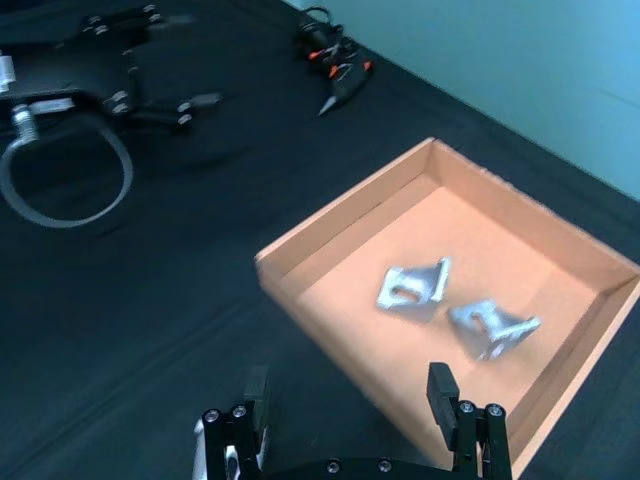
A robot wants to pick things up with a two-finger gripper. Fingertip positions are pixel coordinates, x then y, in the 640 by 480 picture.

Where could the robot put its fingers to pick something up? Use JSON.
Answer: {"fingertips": [[401, 326], [430, 261]]}

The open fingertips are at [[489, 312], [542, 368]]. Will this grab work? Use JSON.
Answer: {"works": true}

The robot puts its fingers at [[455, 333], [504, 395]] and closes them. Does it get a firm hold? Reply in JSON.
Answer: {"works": false, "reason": "slips"}

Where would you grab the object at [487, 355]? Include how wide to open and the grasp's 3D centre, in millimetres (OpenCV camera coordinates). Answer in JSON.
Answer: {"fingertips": [[470, 300], [510, 374]], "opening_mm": 56, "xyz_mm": [118, 66, 271]}

